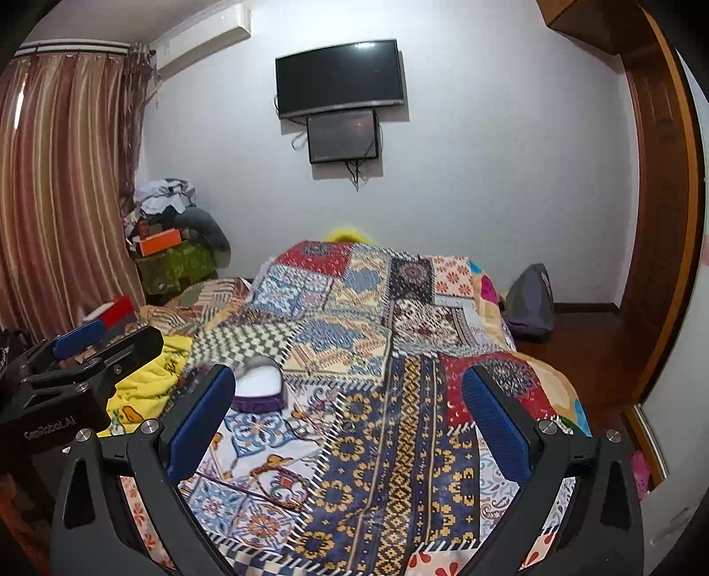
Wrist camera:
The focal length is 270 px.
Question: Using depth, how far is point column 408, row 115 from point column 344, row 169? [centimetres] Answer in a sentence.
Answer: A straight line from point column 408, row 115 to point column 344, row 169 would be 49.8 cm long.

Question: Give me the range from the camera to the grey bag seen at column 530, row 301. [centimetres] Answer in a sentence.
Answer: The grey bag seen at column 530, row 301 is at a depth of 127.9 cm.

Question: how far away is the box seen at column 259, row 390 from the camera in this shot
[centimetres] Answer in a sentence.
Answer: The camera is separated from the box seen at column 259, row 390 by 37.2 cm.

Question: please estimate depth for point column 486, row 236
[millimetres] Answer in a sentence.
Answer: The estimated depth of point column 486, row 236 from the camera is 1466 mm.

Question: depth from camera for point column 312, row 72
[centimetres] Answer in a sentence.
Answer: Seen from the camera, point column 312, row 72 lies at a depth of 118.7 cm.

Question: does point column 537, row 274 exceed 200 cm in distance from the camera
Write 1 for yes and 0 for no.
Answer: 0

